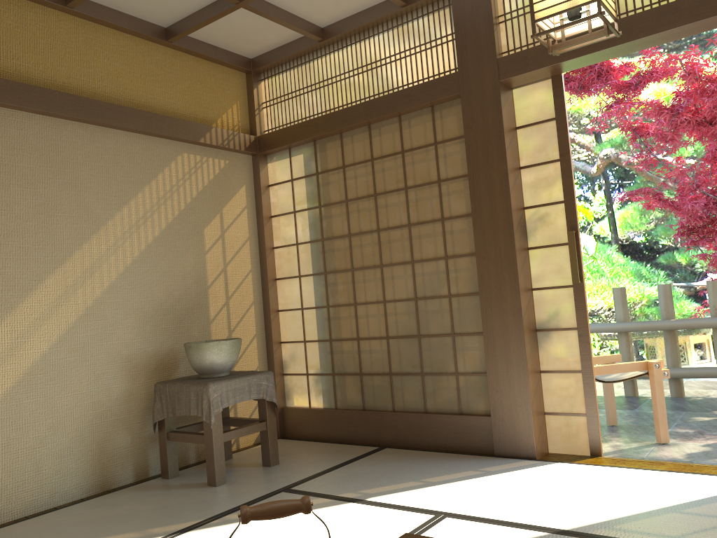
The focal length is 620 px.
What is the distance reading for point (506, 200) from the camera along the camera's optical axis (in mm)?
3671

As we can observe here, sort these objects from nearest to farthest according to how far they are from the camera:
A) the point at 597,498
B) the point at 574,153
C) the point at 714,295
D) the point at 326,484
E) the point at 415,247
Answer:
the point at 597,498 → the point at 326,484 → the point at 415,247 → the point at 714,295 → the point at 574,153

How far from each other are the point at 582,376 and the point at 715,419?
178cm

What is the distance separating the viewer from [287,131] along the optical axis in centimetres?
473

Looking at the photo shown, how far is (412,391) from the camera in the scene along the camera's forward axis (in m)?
4.18

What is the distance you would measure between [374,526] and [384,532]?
95 mm

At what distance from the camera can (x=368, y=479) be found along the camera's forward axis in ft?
11.3

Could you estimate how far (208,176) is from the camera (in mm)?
4573

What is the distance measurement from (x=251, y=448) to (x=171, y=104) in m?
2.52

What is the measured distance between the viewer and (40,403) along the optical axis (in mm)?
3442

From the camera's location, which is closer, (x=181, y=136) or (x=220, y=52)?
(x=181, y=136)

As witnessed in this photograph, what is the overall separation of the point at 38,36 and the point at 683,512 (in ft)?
13.6

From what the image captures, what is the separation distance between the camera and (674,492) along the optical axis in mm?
2812

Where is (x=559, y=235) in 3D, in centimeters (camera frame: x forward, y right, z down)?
(369, 120, -20)

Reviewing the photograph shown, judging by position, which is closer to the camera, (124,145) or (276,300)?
(124,145)

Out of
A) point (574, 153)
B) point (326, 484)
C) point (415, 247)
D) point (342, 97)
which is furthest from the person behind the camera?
point (574, 153)

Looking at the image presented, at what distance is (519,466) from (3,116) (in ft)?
11.3

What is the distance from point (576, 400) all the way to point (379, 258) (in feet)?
5.16

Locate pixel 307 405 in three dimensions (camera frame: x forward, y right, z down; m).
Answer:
(4.74, -0.39, 1.04)

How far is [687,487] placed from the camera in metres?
2.87

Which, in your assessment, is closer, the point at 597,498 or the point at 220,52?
the point at 597,498

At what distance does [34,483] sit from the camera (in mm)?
3376

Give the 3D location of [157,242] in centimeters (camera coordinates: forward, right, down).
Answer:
(416, -135, -18)
